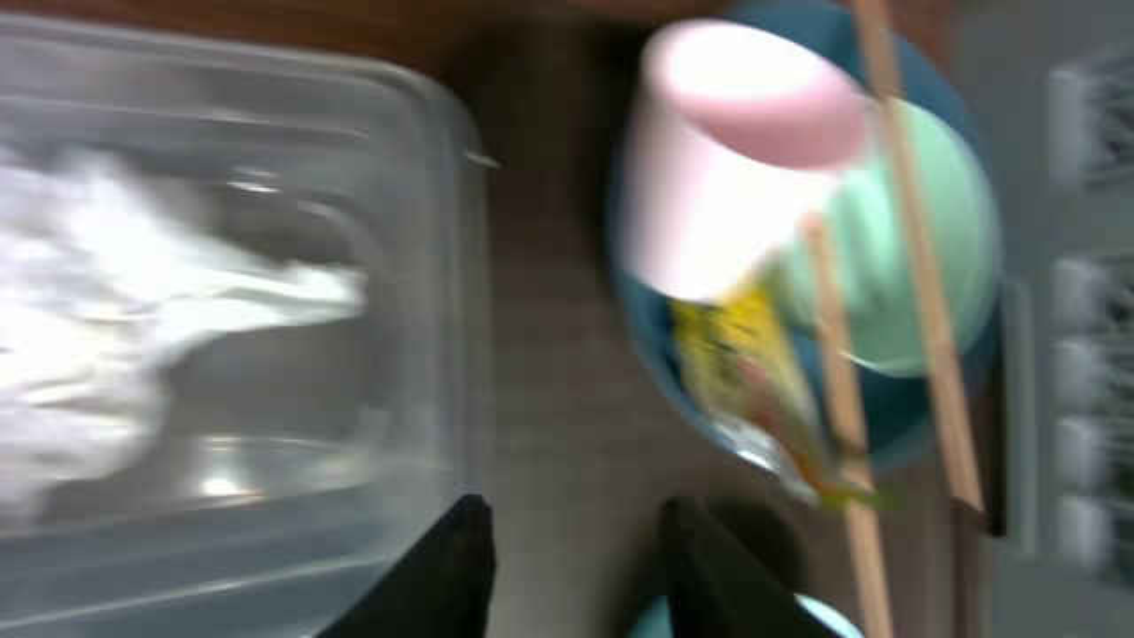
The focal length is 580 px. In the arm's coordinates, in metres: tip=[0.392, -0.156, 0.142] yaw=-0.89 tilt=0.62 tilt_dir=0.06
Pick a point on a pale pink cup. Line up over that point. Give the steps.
Pale pink cup: at (750, 126)
Where the gripper would land: (429, 414)
Gap right in the picture ≈ 0.086 m
Gap up in the picture ≈ 0.100 m
Picture right, in the arm's axes = (cos(yaw), sin(yaw)) = (cos(-0.89), sin(-0.89)) = (0.629, -0.777)
Picture up, in the arm's axes = (-sin(yaw), cos(yaw)) = (0.777, 0.629)
Move = gap right * picture right + gap up * picture up = 0.086 * (0.629, -0.777) + 0.100 * (0.777, 0.629) = (0.132, -0.004) m
Goal = tip + move = (0.392, -0.156) + (0.132, -0.004) = (0.524, -0.160) m
Length of the move = sqrt(0.132^2 + (-0.004)^2) = 0.132 m
Lined up before moving (within 0.02 m)? 0.132 >= 0.02, so no
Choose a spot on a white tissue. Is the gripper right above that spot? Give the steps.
White tissue: at (128, 286)
Where the gripper would land: (429, 414)
Gap right in the picture ≈ -0.094 m
Gap up in the picture ≈ 0.045 m
Picture right, in the arm's axes = (cos(yaw), sin(yaw)) = (cos(-0.89), sin(-0.89)) = (0.629, -0.777)
Picture up, in the arm's axes = (-sin(yaw), cos(yaw)) = (0.777, 0.629)
Move = gap right * picture right + gap up * picture up = -0.094 * (0.629, -0.777) + 0.045 * (0.777, 0.629) = (-0.024, 0.101) m
Goal = tip + move = (0.392, -0.156) + (-0.024, 0.101) = (0.368, -0.055) m
Length of the move = sqrt((-0.024)^2 + 0.101^2) = 0.104 m
Lined up (within 0.02 m)? 0.104 >= 0.02, so no
